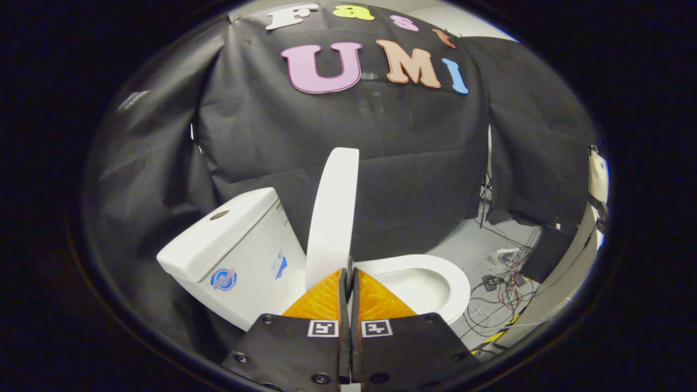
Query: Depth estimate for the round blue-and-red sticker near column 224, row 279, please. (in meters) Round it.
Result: 0.19 meters.
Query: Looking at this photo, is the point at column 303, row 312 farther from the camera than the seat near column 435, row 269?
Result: No.
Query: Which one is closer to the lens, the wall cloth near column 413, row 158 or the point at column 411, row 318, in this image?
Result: The point at column 411, row 318.
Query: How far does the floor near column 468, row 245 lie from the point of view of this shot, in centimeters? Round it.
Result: 101 centimeters.
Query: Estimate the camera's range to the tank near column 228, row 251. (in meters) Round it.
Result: 0.22 meters.
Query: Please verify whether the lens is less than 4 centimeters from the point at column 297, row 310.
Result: No.
